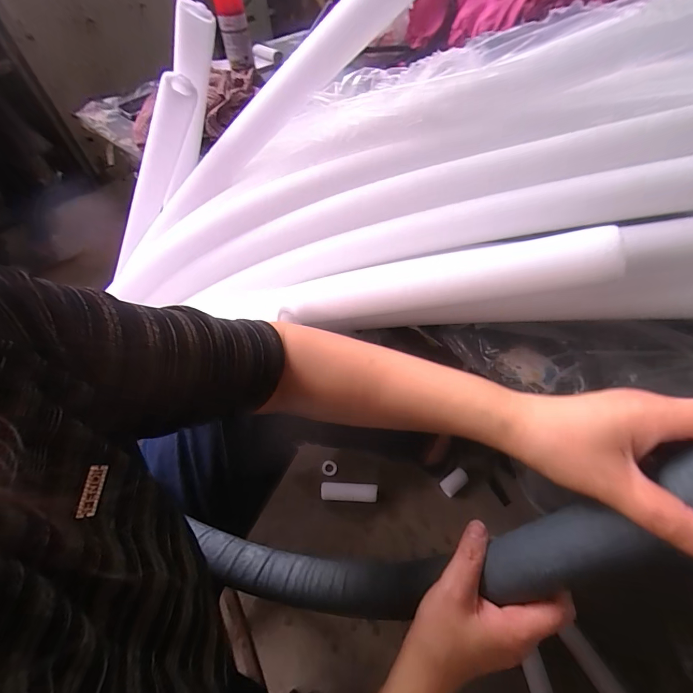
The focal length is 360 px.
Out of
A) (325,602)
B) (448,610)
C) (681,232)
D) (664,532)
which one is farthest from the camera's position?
(325,602)

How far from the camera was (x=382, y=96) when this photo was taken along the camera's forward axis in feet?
1.287

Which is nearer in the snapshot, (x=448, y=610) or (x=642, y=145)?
(x=448, y=610)

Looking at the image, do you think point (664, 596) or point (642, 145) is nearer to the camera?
point (642, 145)

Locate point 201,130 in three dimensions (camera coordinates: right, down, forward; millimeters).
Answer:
(-307, -457, 761)

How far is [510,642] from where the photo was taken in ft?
0.816

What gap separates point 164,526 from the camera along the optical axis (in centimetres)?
24.2

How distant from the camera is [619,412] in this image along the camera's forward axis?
21.1 cm

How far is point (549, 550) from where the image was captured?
24.3cm

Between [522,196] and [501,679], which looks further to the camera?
[501,679]

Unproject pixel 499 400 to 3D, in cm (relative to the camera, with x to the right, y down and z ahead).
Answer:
(10.4, 3.7, 24.4)

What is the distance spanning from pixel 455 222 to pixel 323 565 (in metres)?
0.374

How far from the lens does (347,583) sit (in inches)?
13.45

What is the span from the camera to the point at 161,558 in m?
0.232

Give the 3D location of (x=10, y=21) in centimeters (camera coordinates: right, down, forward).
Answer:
(-145.8, -141.0, 155.9)

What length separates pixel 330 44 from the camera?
342 millimetres

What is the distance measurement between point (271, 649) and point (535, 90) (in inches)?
41.84

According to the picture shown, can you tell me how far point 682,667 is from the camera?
0.758 metres

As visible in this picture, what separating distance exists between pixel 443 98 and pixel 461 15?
2.705ft

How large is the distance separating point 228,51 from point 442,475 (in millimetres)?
1278

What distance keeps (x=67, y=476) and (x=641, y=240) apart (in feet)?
1.456

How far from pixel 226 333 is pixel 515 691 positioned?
0.936 meters

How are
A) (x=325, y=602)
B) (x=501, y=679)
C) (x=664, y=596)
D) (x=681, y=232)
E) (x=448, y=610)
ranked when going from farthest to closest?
(x=664, y=596) > (x=501, y=679) > (x=325, y=602) > (x=681, y=232) > (x=448, y=610)
